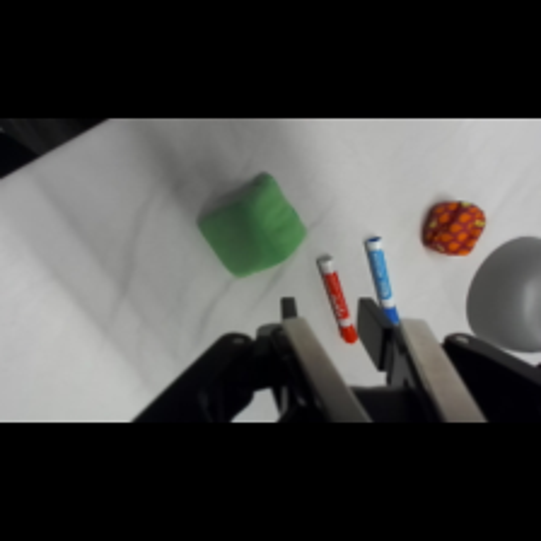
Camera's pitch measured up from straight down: 18 degrees
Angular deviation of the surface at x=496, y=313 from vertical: 40 degrees
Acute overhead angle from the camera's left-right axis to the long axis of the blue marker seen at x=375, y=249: 72 degrees
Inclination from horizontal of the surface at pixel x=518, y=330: 33 degrees
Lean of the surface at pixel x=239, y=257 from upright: 49 degrees
